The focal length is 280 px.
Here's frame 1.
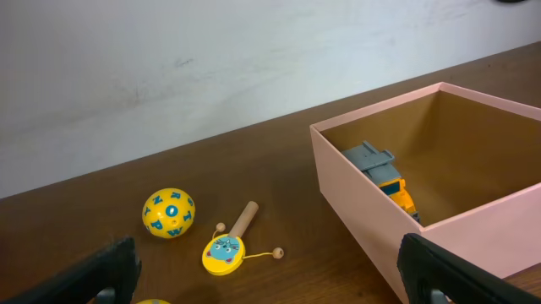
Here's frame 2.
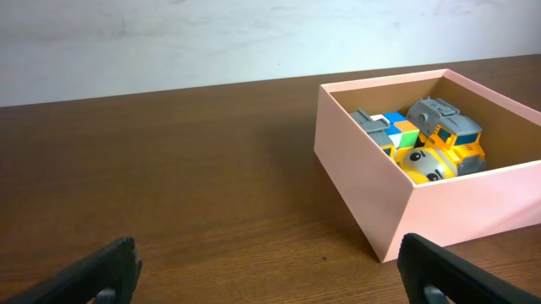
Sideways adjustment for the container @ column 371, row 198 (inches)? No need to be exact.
4 to the right

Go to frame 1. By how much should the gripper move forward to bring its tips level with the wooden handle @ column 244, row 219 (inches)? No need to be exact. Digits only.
8

